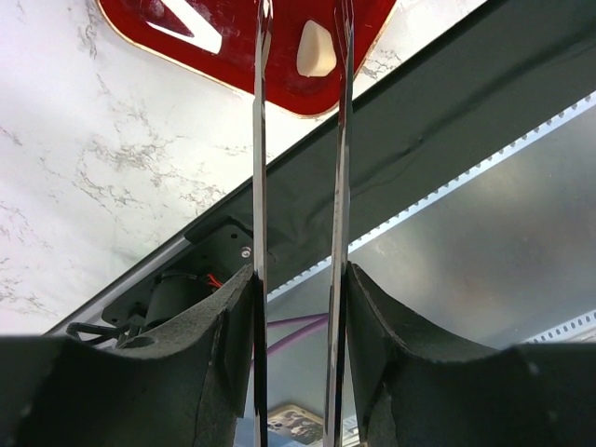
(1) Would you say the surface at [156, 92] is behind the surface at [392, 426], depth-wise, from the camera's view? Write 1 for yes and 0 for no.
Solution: 1
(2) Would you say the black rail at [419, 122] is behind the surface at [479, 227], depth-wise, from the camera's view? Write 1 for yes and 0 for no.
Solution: 0
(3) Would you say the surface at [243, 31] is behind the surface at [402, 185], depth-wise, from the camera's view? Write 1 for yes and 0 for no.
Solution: 0
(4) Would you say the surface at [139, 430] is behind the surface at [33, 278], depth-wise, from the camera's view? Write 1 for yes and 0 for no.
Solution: 0
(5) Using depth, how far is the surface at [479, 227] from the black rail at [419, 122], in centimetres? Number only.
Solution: 15.1
